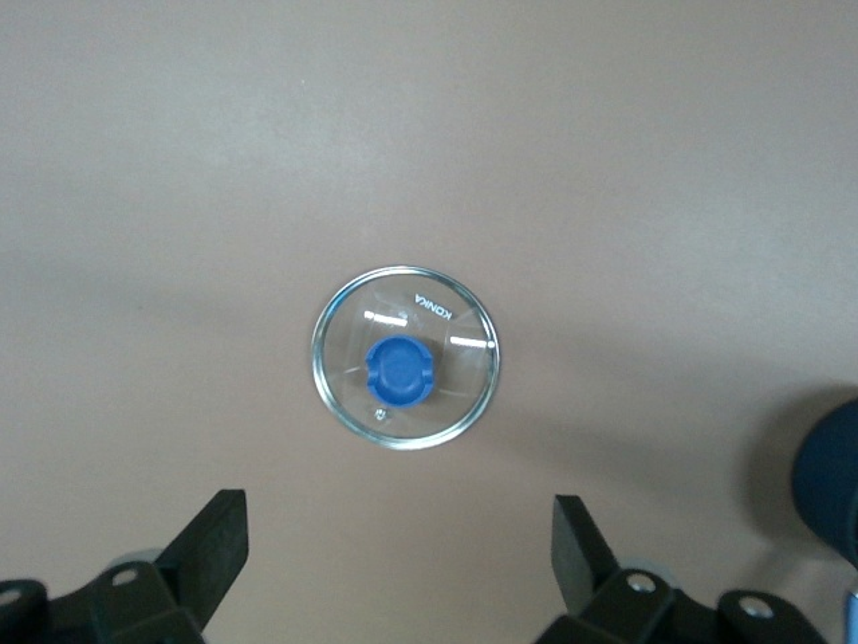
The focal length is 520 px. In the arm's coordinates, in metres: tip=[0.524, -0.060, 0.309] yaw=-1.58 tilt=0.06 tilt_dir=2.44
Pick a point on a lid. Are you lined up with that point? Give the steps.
Lid: at (401, 372)
Where the gripper would land: (435, 348)
Gap right in the picture ≈ -0.027 m
Gap up in the picture ≈ -0.010 m
Picture right, in the arm's axes = (cos(yaw), sin(yaw)) = (cos(-1.58), sin(-1.58)) = (-0.009, -1.000)
Picture up, in the arm's axes = (-sin(yaw), cos(yaw)) = (1.000, -0.009)
Move = gap right × picture right + gap up × picture up = -0.027 × (-0.009, -1.000) + (-0.010) × (1.000, -0.009) = (-0.010, 0.027) m
Target = tip + move = (0.524, -0.060) + (-0.010, 0.027) = (0.514, -0.033) m
Length of the move = √((-0.010)² + 0.027²) = 0.029 m
Lined up (within 0.02 m)? 0.029 ≥ 0.02, so no
